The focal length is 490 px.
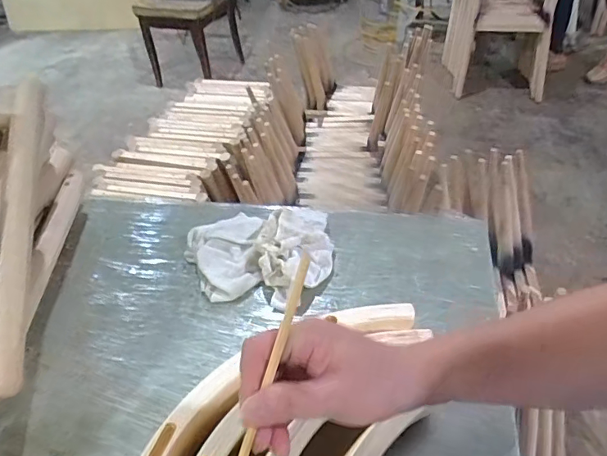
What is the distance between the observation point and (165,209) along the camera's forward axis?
0.866 metres

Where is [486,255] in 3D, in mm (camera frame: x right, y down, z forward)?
(274, 41, 742)

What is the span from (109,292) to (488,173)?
867mm

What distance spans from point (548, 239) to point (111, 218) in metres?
1.594

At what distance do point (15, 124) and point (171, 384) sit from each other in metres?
0.398

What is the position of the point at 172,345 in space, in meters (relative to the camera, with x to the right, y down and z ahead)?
(-0.175, 0.156, 0.653)

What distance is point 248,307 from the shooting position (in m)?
0.691

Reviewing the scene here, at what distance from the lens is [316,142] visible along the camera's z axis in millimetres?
1771

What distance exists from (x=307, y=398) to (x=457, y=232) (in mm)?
556

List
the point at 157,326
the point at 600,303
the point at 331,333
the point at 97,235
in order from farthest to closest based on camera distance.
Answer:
the point at 97,235 > the point at 157,326 > the point at 600,303 > the point at 331,333

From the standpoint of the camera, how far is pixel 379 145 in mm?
1725

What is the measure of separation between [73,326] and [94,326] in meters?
0.030

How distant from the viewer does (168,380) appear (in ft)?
2.013

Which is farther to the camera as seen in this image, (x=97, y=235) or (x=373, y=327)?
(x=97, y=235)

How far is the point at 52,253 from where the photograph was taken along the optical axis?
725 mm

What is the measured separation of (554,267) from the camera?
1.650 m

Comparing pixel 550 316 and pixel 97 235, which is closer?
pixel 550 316

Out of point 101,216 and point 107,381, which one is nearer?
point 107,381

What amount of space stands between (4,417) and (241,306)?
316mm

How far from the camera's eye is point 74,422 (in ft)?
1.901

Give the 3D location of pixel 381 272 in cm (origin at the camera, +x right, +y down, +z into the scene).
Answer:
(11.4, 6.6, 72.7)

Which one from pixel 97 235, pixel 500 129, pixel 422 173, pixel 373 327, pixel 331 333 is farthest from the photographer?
pixel 500 129

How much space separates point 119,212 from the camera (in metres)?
0.880
